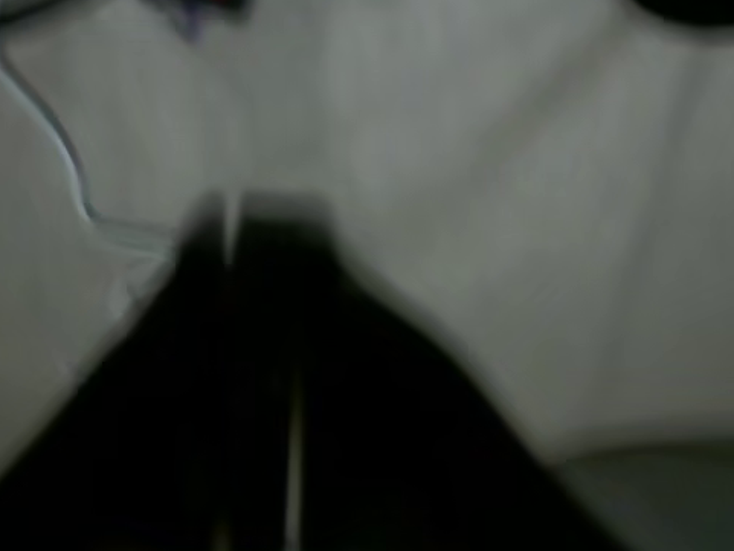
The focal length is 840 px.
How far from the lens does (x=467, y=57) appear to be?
0.300 meters

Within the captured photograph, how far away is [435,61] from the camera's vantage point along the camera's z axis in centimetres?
30.2

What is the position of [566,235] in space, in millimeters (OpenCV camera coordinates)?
(79, -15, 352)

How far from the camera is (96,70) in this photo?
11.97 inches

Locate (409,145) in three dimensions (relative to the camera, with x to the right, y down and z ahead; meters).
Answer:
(0.015, -0.049, 0.324)

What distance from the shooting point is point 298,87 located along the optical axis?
12.15 inches

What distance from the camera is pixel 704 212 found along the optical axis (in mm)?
343

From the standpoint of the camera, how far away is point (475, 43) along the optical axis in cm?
29.7

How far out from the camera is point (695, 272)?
36.3cm

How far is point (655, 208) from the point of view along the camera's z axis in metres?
0.342

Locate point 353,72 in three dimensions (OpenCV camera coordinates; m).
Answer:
(-0.006, -0.072, 0.305)

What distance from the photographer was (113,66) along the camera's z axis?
11.94 inches

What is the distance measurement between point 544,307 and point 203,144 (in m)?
0.164
